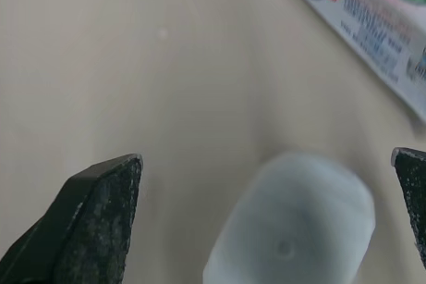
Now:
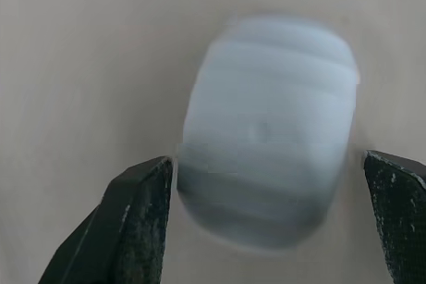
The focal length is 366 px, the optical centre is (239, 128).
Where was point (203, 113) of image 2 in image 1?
[241, 229]
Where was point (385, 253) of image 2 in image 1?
on the gripper
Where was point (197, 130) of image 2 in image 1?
[233, 243]
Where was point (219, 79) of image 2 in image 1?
[258, 203]
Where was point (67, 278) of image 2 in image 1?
on the gripper
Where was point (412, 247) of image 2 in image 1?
on the gripper
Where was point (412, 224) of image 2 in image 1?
on the gripper
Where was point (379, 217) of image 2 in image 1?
on the gripper
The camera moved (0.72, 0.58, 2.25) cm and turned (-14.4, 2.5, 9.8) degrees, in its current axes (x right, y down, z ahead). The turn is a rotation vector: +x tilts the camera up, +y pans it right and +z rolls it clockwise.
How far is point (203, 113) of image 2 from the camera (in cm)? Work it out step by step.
In image 1: (241, 229)
Lens distortion: small
Corrected for the turn = (241, 229) rotated by (14.4, -2.5, -9.8) degrees = (234, 135)
Disparity in x = 234 - 203 = 31 px
Pixels from centre = 234 - 239 = -5 px
Depth = (focal length × move right - pixels from centre × move ahead) / disparity = (366 × 0.72 - (-5) × 2.25) / 31 = (263.52 - (-11.25)) / 31 = 274.77 / 31 = 8.9 cm
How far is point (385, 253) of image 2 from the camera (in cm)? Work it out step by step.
In image 1: it moves with the camera, so can't triangulate
Estimated depth ≈ 8.7 cm
